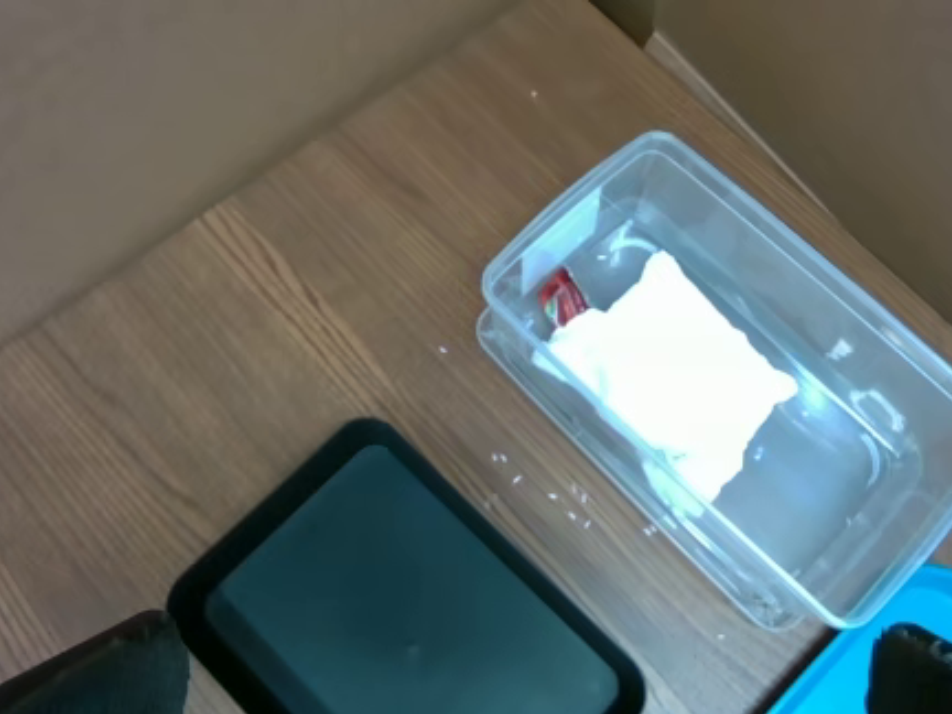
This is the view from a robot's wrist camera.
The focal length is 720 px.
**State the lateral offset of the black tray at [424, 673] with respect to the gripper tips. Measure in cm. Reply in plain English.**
The lateral move that lines the hand up with the black tray at [424, 673] is 7.2 centimetres left.

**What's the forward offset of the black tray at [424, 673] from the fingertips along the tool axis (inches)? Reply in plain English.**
In the gripper's forward direction, the gap from the tips to the black tray at [424, 673] measures 10.9 inches.

